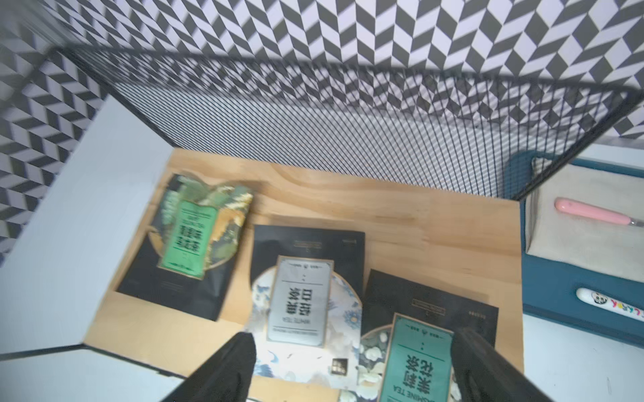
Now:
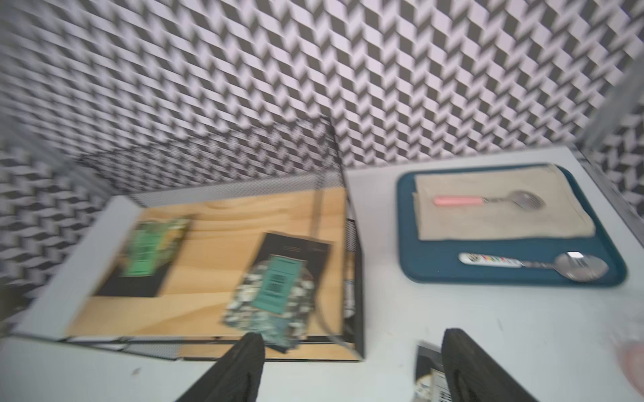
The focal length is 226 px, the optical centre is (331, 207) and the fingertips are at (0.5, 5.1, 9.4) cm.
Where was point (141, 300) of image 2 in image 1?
[194, 321]
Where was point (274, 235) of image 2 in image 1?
[394, 278]
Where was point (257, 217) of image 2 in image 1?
[365, 220]
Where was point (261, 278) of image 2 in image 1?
[385, 357]
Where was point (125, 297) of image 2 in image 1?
[168, 308]
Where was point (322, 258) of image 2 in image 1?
[488, 332]
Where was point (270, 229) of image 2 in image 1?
[391, 252]
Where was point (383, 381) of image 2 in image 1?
out of view
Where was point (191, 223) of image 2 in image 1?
[254, 200]
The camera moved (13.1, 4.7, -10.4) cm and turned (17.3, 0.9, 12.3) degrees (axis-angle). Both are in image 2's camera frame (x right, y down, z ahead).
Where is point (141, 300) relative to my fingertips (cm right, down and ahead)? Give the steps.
In image 1: (194, 321)
Lens distortion: small
Without the rotation = (194, 321) rotated by (-17.3, -0.9, -12.3) degrees = (195, 466)
Shift in y = 466 - 300 = 166 px
Pixels from centre = 466 - 207 = 259 px
Depth = (focal length · move down - pixels from centre · move ahead) / shift = (226 · 4.7 - 259 · (-10.4)) / 166 = (1062.2 - (-2693.6)) / 166 = 3755.8 / 166 = 22.6 cm
Right of the camera ≈ -19.2 cm
Down from the camera ≈ 8.7 cm
From the fingertips = (right, down, depth) - fingertips = (-19.2, 8.7, 22.6) - (0.5, 5.1, 9.4) = (-19.7, 3.6, 13.2) cm
If I closed now, would that point be between the fingertips? no
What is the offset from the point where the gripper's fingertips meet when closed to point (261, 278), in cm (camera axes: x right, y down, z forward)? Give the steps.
In image 1: (385, 357)
Lens distortion: small
Without the rotation = (385, 357) rotated by (-17.3, -0.9, -12.3) degrees = (446, 461)
Shift in x = 446 - 261 = 185 px
Pixels from centre = 446 - 331 = 115 px
Depth = (focal length · move right - pixels from centre · move ahead) / shift = (226 · 13.1 - 115 · (-10.4)) / 185 = (2960.6 - (-1196)) / 185 = 4156.6 / 185 = 22.5 cm
Right of the camera ≈ -7.0 cm
Down from the camera ≈ 6.6 cm
From the fingertips = (right, down, depth) - fingertips = (-7.0, 6.6, 22.5) - (0.5, 5.1, 9.4) = (-7.5, 1.5, 13.1) cm
If I closed now, would that point be between the fingertips? no
